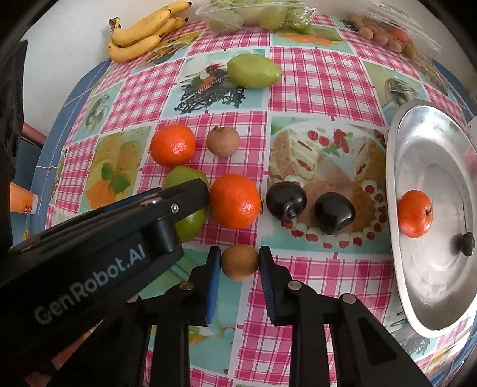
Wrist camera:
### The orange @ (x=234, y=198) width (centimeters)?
3.3 centimeters

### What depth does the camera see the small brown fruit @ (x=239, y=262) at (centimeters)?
11.2 centimeters

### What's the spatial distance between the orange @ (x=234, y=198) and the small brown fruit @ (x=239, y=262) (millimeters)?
41 millimeters

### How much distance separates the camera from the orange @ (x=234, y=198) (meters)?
0.113 meters

